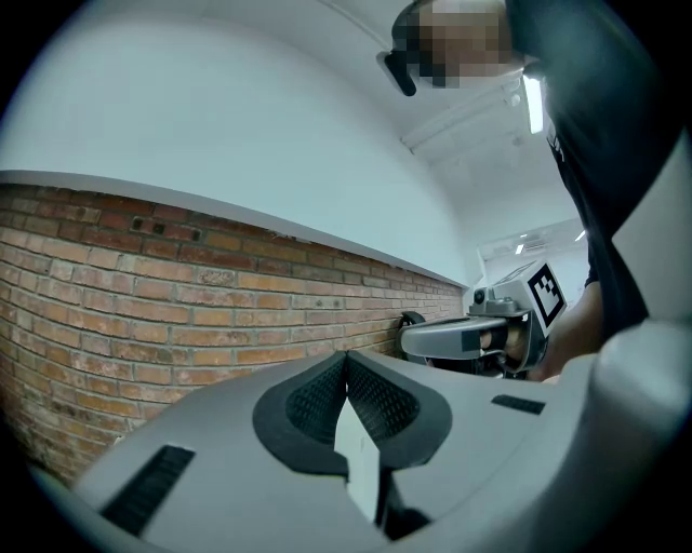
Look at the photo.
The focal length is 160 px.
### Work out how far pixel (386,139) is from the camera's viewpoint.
~107.8 cm

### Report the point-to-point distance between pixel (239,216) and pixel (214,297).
~24.5 cm

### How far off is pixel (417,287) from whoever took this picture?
~121.7 cm

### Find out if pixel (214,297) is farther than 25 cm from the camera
yes

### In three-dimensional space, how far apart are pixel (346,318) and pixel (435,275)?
~93.7 cm

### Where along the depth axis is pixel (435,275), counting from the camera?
~125.1 cm

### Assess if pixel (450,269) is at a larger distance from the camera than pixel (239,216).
yes

